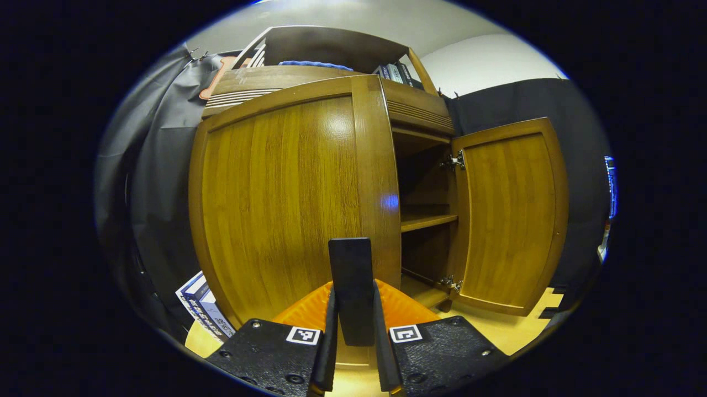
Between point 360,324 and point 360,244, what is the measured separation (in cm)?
7.7

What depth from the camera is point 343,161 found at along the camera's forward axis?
15.4 cm

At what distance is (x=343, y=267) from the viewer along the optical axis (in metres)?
0.112

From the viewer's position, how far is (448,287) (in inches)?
16.28

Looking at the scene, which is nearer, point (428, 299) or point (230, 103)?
point (230, 103)

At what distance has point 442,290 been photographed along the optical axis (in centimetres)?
43.8

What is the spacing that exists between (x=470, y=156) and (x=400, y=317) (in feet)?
1.313

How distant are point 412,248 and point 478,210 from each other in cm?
31.7

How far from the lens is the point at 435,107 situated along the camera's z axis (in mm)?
347

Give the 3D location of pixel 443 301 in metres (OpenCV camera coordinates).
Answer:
(0.294, 0.368, 0.429)

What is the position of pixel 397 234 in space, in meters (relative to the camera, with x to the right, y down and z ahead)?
(0.040, 0.033, 0.150)

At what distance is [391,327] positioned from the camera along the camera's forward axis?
0.066 meters

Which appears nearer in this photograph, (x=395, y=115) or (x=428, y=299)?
(x=395, y=115)

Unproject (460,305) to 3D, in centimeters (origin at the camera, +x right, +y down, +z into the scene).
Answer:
(37.9, 41.2, 42.9)

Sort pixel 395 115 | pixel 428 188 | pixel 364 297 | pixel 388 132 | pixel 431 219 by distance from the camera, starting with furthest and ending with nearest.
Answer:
1. pixel 428 188
2. pixel 431 219
3. pixel 395 115
4. pixel 388 132
5. pixel 364 297

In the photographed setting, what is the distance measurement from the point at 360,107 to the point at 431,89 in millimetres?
428

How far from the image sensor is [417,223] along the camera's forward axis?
34.3 centimetres

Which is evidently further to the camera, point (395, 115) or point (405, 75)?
point (405, 75)

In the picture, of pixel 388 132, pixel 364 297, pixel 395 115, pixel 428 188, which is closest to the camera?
pixel 364 297

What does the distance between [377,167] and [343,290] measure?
11.8cm

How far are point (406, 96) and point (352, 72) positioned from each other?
0.134m

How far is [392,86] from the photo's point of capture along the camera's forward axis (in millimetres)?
305

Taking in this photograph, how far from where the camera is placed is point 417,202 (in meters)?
0.529
